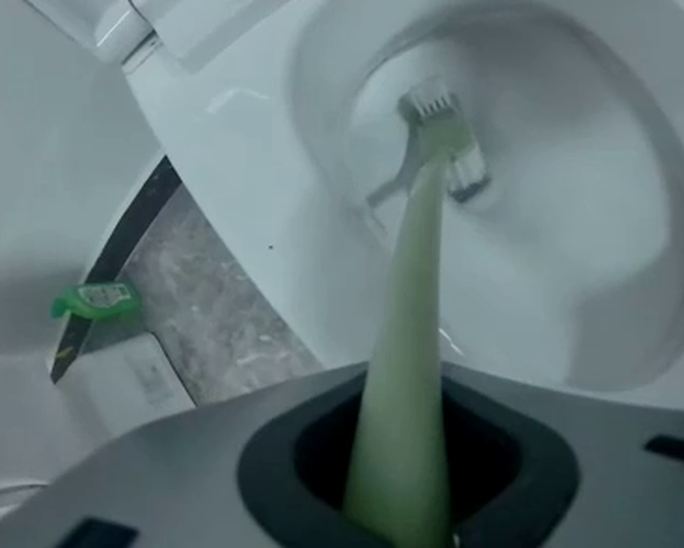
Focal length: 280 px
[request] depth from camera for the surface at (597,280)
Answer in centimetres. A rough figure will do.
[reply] The distance from the camera to the surface at (597,280) is 22 centimetres.
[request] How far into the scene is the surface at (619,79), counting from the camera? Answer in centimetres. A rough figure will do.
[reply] The estimated depth of the surface at (619,79) from the camera is 14 centimetres.
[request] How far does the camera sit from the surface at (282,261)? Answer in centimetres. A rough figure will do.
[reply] The surface at (282,261) lies at roughly 12 centimetres from the camera.
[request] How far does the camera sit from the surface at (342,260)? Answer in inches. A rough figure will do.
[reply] The distance from the camera to the surface at (342,260) is 5 inches.
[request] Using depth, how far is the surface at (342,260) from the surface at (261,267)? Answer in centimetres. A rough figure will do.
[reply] A string stretched from the surface at (342,260) to the surface at (261,267) would measure 4 centimetres.
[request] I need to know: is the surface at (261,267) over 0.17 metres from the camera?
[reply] No.
